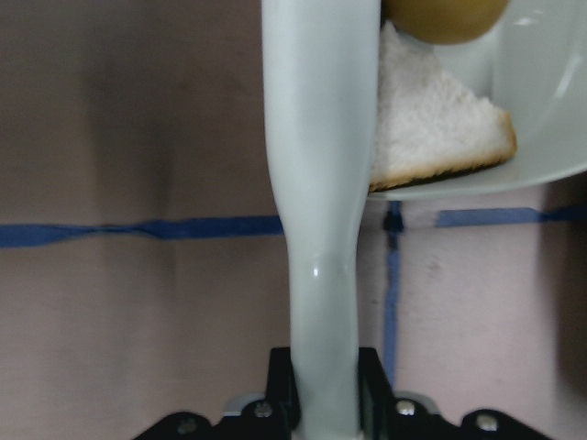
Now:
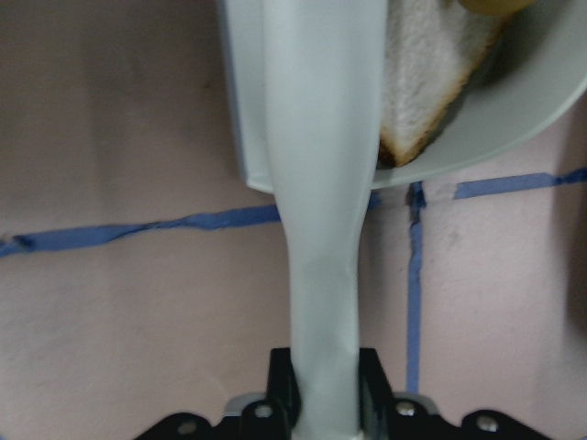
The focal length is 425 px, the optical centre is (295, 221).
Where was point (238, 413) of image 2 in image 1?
on the gripper
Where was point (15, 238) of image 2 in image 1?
out of view
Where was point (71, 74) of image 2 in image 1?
out of view
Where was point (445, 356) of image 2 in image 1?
hidden
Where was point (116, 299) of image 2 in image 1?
out of view
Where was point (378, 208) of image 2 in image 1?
hidden
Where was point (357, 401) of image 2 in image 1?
on the gripper
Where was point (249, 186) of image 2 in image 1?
moved
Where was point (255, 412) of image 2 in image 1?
on the gripper
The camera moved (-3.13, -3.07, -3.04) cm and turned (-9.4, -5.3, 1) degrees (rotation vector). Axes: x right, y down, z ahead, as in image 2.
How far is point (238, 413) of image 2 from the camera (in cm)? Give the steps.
In image 1: it moves with the camera, so can't triangulate
Depth by eye ≈ 11.7 cm
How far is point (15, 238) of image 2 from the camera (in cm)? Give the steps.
In image 1: out of view, so can't triangulate
Depth by eye ≈ 19.4 cm
